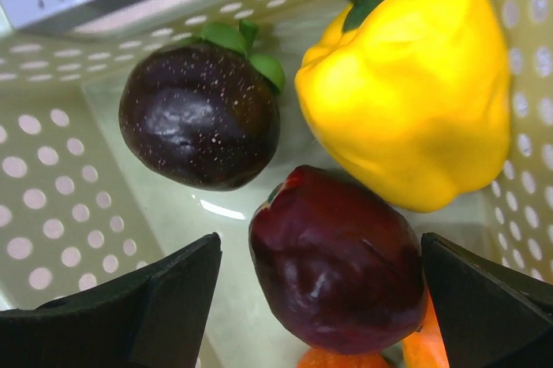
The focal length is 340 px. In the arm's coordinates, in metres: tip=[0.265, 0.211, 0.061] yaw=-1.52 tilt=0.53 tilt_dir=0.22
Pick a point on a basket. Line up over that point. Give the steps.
Basket: pixel (31, 147)
Going straight down, the gripper lands at: (320, 244)
Gap right in the image ≈ -0.126 m
Gap up in the image ≈ 0.040 m
Image right, in the arm's axes = (cos(yaw), sin(yaw)) = (cos(-1.52), sin(-1.52)) = (0.051, -0.999)
Image up, in the arm's axes = (-sin(yaw), cos(yaw)) = (0.999, 0.051)
Move = gap right × image right + gap up × image up = -0.126 × (0.051, -0.999) + 0.040 × (0.999, 0.051) = (0.034, 0.128) m
Goal = tip + move = (0.265, 0.211) + (0.034, 0.128) = (0.299, 0.339) m
Distance to move = √(0.034² + 0.128²) = 0.132 m
Lined up already (within 0.02 m)? 0.132 ≥ 0.02, so no
